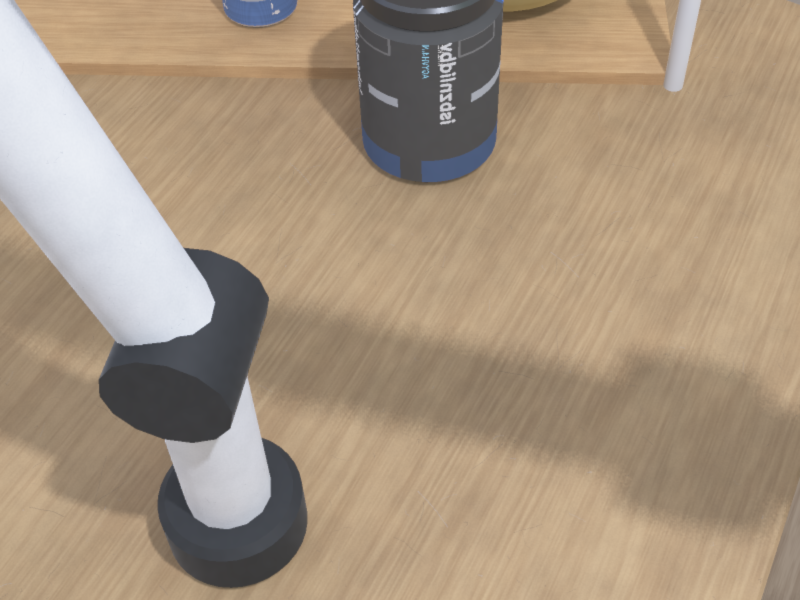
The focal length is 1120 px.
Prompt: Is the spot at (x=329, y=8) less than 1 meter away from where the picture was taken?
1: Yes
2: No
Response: 1

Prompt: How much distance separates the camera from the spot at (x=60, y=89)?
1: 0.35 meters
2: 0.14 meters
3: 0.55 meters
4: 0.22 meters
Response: 1

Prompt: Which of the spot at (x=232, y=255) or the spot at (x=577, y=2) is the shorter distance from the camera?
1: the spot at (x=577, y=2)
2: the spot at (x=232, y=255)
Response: 2

